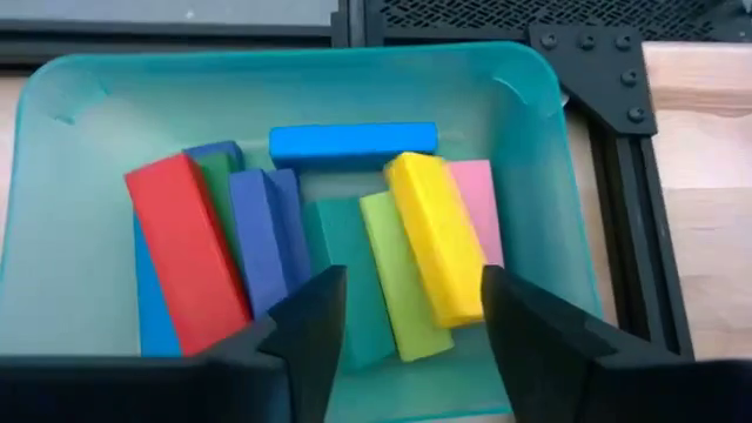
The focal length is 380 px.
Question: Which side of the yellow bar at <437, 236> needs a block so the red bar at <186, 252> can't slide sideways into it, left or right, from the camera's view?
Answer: Left.

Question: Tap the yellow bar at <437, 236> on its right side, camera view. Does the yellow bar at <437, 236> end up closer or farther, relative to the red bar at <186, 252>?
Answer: Closer.

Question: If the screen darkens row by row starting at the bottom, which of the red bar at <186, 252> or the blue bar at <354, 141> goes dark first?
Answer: The red bar.

